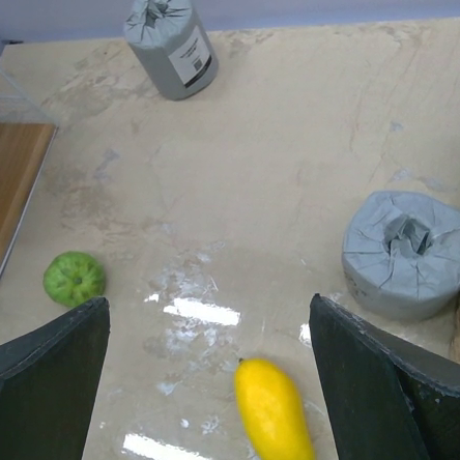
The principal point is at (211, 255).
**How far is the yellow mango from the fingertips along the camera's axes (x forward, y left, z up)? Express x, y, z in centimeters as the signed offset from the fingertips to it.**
(25.2, -6.0, -13.4)

